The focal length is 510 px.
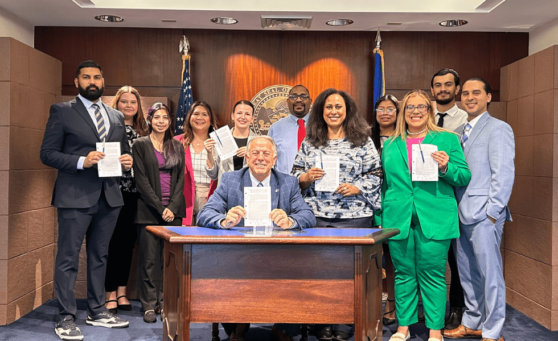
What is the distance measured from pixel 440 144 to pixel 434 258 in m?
0.81

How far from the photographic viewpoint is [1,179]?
4.31 metres

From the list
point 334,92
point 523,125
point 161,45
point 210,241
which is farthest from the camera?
point 161,45

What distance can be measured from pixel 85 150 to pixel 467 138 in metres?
3.01

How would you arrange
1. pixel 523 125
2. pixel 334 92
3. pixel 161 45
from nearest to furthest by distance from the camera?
pixel 334 92, pixel 523 125, pixel 161 45

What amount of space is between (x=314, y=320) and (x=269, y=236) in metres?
0.53

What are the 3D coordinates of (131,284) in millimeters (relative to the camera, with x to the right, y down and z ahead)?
(-1504, 1167, 5172)

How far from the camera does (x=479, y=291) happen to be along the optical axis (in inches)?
153

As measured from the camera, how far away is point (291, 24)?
17.9 feet

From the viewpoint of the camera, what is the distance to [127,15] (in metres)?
5.21

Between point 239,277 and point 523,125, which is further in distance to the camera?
point 523,125

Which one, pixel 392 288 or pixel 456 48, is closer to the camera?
pixel 392 288

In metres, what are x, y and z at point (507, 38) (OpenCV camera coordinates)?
(2.62, -1.51, 5.80)

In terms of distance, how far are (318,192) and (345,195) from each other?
0.66 ft

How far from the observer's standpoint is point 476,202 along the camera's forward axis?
12.3 ft

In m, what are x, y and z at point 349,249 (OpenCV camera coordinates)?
(0.39, 0.43, 2.79)

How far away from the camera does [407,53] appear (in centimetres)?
588

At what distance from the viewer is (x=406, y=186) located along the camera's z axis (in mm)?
3605

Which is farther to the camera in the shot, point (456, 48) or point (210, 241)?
point (456, 48)

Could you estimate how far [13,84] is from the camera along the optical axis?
4355 mm

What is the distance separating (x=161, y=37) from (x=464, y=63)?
3505 millimetres

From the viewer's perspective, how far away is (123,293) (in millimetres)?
4766

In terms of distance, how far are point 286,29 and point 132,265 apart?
309 centimetres
